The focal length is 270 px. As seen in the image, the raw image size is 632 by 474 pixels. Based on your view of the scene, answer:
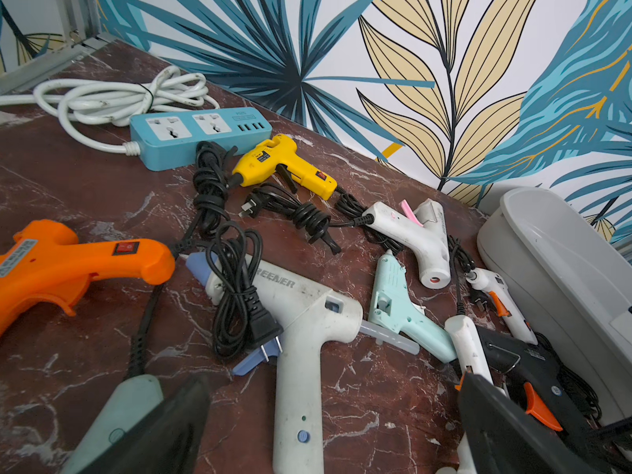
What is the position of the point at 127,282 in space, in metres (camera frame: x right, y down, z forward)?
(-0.154, 0.035, 0.231)

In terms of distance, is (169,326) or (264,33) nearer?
(169,326)

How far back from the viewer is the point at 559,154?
496 millimetres

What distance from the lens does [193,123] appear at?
0.319m

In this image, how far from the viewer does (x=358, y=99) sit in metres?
0.461

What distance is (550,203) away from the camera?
54.6 centimetres

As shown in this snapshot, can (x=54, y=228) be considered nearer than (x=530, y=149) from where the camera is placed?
Yes

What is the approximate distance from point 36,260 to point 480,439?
0.267m

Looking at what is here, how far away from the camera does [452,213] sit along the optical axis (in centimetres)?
50.6

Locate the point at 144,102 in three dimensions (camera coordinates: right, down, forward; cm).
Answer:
(-19.1, -14.2, 31.3)

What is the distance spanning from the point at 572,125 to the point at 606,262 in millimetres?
277

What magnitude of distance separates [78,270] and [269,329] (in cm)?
13.4

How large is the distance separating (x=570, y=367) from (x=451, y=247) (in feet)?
0.723

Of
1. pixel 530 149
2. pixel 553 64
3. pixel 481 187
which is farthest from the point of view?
pixel 481 187

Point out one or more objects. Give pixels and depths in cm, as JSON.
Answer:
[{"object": "big off-white glue gun", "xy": [304, 328], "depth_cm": 22.9}]

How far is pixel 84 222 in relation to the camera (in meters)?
0.244

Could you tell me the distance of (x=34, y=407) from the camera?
17.3cm

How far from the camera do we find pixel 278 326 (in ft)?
0.704
